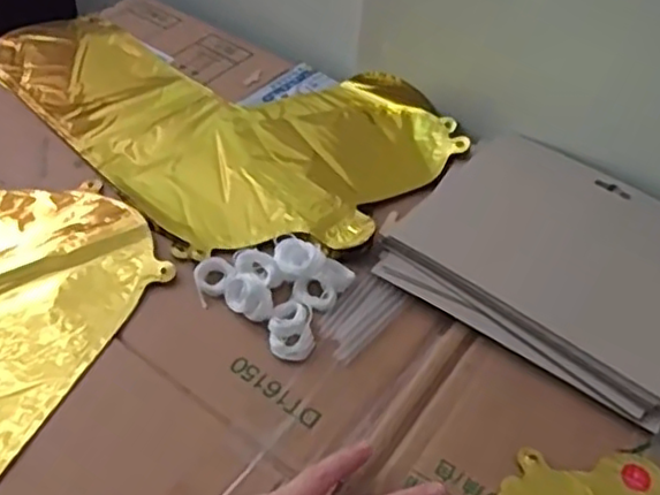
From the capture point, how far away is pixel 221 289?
49.9cm

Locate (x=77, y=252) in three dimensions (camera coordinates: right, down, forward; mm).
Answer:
(-174, 4, 509)

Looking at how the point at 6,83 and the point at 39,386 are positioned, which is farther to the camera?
the point at 6,83

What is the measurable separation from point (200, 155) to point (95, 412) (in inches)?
9.32

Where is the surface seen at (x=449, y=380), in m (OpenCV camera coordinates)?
(0.072, 0.081, 0.477)

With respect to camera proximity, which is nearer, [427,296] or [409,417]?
[409,417]

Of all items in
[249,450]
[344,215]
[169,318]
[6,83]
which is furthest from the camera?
[6,83]

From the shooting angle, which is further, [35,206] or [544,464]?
[35,206]

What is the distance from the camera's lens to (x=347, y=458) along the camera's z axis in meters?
0.41

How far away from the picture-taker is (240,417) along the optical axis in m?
0.44

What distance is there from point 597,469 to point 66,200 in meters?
0.39

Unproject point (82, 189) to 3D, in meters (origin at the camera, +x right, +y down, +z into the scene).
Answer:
(-0.188, -0.044, 0.556)

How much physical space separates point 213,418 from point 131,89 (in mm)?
338

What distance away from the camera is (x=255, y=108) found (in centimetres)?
64.9

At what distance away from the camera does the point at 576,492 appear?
17.03 inches

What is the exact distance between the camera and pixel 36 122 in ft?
1.98

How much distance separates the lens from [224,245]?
0.53 meters

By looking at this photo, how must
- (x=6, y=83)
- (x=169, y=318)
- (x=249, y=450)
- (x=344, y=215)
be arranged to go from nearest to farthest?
(x=249, y=450) < (x=169, y=318) < (x=344, y=215) < (x=6, y=83)

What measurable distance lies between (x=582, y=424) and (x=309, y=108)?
0.34 m

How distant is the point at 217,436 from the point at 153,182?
223mm

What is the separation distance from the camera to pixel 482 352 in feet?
1.62

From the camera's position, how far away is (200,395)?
449mm

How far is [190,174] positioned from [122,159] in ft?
0.19
